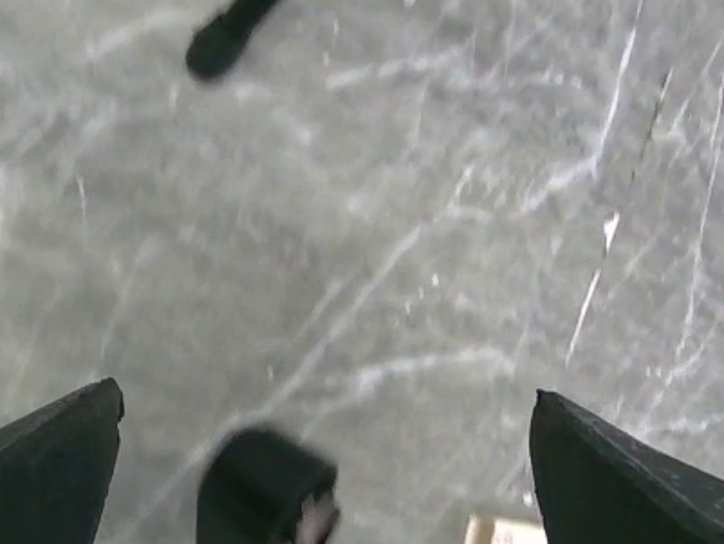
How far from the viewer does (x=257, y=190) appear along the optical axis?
0.950 feet

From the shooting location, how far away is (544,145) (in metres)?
0.386

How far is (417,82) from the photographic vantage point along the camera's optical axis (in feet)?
1.114

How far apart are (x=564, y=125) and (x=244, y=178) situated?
19.7 cm

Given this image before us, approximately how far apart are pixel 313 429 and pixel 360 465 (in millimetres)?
30

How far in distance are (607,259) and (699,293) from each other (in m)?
0.096

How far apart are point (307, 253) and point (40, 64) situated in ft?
0.400

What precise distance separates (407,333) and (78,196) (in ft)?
0.504

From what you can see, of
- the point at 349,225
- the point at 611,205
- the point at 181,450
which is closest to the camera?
the point at 181,450

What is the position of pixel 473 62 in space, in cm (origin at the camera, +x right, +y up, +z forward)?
(5.6, 10.4, 36.0)

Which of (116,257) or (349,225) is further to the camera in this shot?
(349,225)

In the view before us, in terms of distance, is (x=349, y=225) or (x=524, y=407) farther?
(x=524, y=407)

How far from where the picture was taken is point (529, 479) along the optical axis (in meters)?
0.365

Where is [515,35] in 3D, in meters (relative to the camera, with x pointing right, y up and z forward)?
(0.080, 0.123, 0.378)

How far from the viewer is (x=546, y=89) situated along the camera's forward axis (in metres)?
0.389

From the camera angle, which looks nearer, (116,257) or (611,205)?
(116,257)

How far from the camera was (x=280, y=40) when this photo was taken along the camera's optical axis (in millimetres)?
300

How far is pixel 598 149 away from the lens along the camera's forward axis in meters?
0.411

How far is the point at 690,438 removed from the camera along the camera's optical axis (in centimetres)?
44.7

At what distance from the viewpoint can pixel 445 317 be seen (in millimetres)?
340

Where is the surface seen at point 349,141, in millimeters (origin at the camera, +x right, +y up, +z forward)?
(-6, 57, 316)

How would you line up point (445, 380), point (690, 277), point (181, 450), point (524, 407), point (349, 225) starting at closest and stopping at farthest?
point (181, 450), point (349, 225), point (445, 380), point (524, 407), point (690, 277)

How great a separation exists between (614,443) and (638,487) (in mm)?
18
